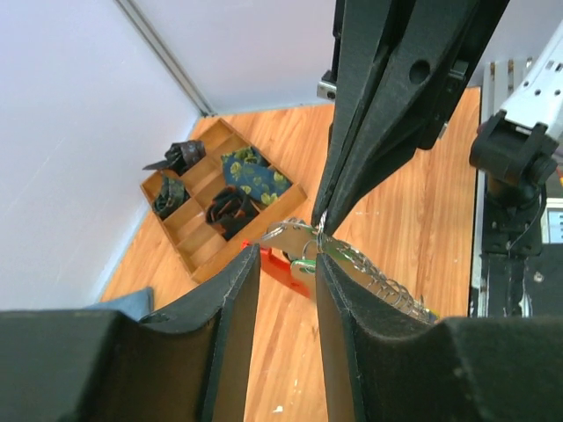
Query: does point (401, 23) exceed 27 centimetres in distance from the camera
Yes or no?
Result: No
Query: does point (525, 212) exceed 61 centimetres in distance from the camera
Yes or no?
Result: No
Query: does point (213, 99) exceed 200 centimetres in distance from the camera
Yes or no?
Result: No
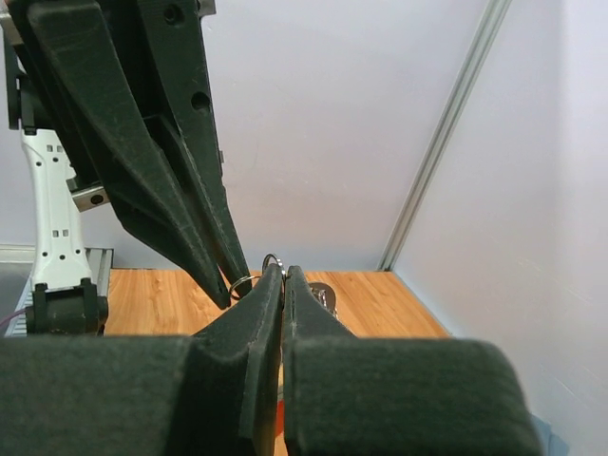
Query: does point (161, 260) exceed 100 centimetres in distance from the camera
Yes or no?
Result: No
Query: does point (457, 194) exceed 200 centimetres in distance from the camera
Yes or no?
Result: No
Query: does point (597, 250) exceed 100 centimetres in distance from the camera
Yes or no?
Result: No
